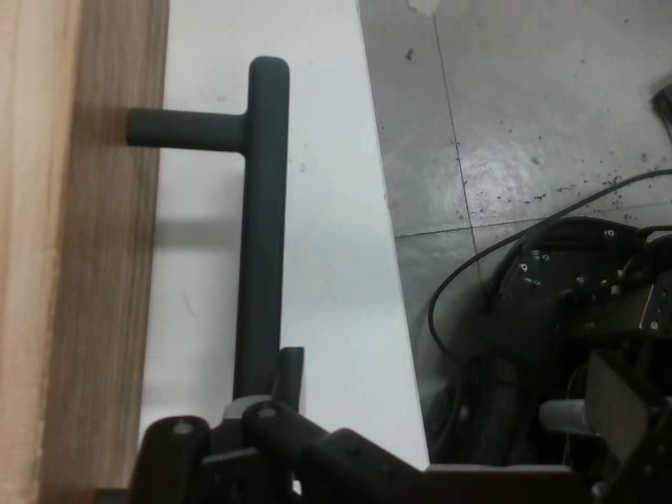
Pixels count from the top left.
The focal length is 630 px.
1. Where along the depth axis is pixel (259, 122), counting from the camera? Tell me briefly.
Pixel (259, 122) sits about 214 millimetres away.
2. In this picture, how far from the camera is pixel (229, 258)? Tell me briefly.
About 288 millimetres from the camera.
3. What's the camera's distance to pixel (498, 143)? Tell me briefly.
Close to 901 millimetres.
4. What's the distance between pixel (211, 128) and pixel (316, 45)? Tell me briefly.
The distance is about 112 millimetres.
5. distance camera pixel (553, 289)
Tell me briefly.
I'd say 719 millimetres.
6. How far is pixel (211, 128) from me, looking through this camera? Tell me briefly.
About 218 millimetres.
